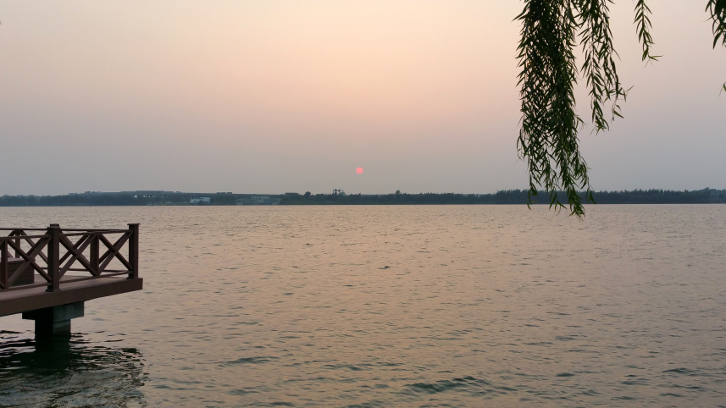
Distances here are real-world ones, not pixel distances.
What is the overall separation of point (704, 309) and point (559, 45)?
21682mm

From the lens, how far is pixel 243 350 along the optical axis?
15706mm

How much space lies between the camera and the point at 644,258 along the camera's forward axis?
44488mm

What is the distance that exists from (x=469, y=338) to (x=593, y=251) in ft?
125

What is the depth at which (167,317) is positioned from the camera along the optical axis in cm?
2075

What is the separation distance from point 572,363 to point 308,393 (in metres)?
6.76

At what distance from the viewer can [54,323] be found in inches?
608

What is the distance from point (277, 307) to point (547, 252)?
1342 inches

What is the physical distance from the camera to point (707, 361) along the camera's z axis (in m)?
14.7

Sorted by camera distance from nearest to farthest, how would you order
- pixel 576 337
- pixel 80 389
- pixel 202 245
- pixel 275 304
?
pixel 80 389 → pixel 576 337 → pixel 275 304 → pixel 202 245

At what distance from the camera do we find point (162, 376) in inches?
519

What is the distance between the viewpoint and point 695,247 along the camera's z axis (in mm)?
55236

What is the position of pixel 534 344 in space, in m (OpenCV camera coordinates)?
(4.91, 4.03, 16.49)

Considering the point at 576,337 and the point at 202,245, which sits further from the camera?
the point at 202,245

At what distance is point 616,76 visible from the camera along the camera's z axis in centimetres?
497

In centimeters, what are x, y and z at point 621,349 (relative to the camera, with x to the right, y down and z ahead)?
(714, 402, 1593)

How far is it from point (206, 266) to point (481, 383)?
1197 inches

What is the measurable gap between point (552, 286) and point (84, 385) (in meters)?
22.9

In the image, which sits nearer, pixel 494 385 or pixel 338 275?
pixel 494 385

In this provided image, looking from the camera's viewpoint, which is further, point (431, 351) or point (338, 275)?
point (338, 275)

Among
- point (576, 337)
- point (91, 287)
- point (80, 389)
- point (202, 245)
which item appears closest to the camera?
point (80, 389)

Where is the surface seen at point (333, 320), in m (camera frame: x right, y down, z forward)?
(-1.03, 4.06, 20.24)

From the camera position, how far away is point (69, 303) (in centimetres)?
1468
